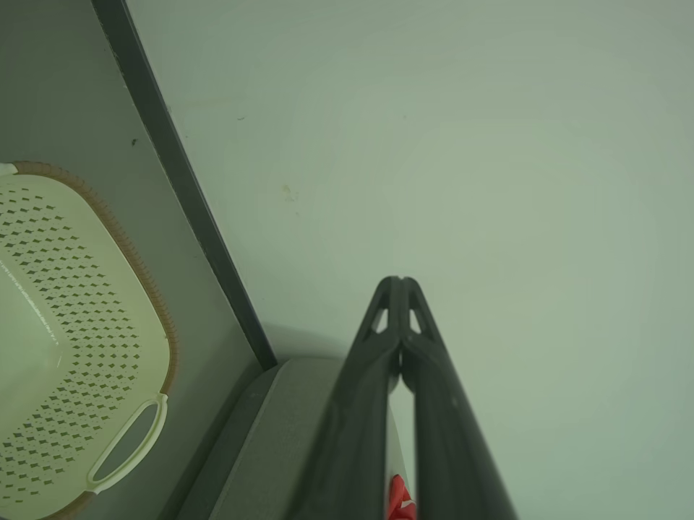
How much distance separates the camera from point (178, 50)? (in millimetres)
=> 525
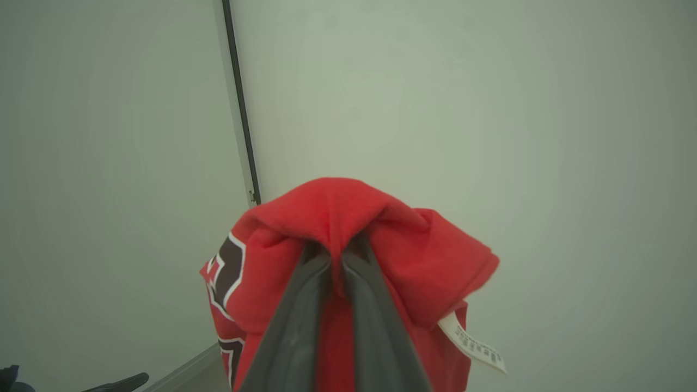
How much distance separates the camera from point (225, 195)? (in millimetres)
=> 750
